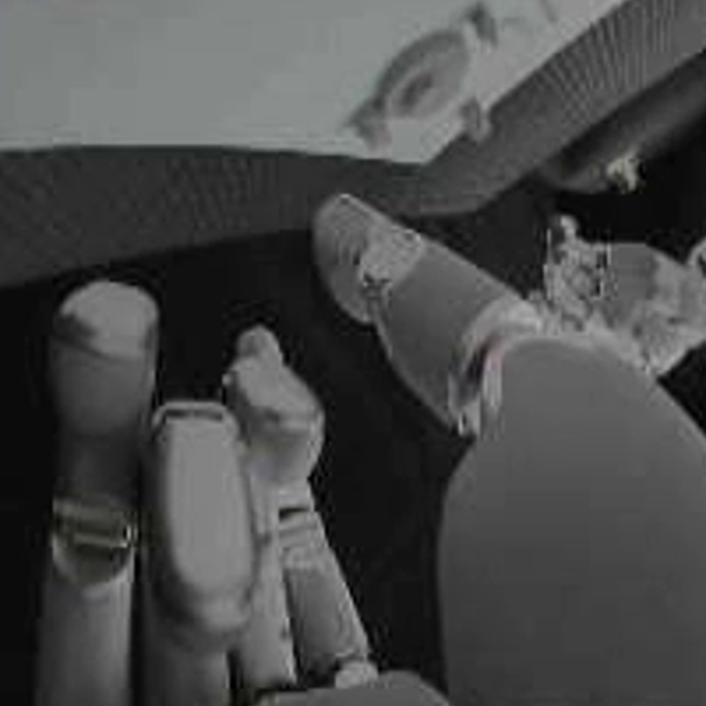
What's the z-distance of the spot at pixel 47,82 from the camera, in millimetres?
around 139 millimetres
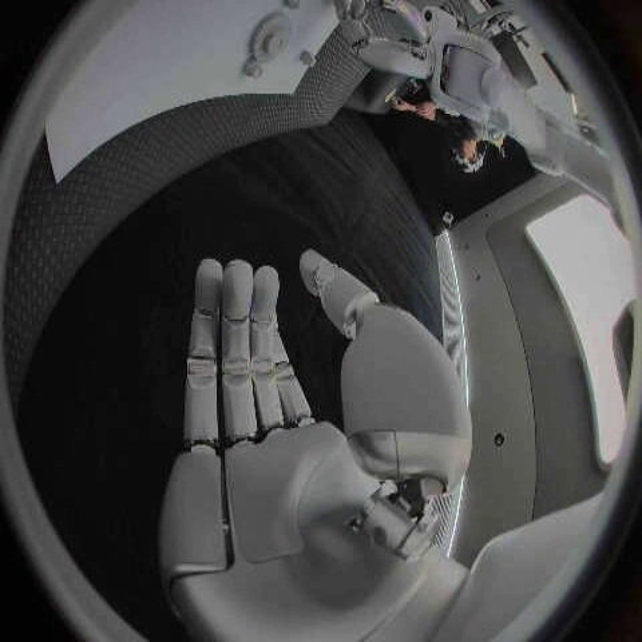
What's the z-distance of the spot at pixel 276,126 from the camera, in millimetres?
around 307 millimetres
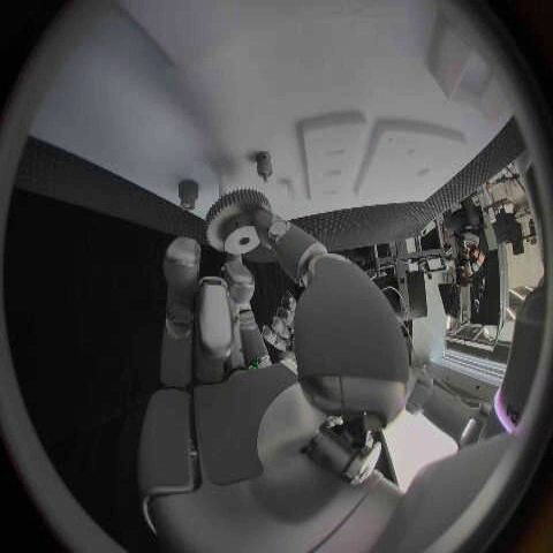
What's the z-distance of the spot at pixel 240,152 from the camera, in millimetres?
around 115 millimetres
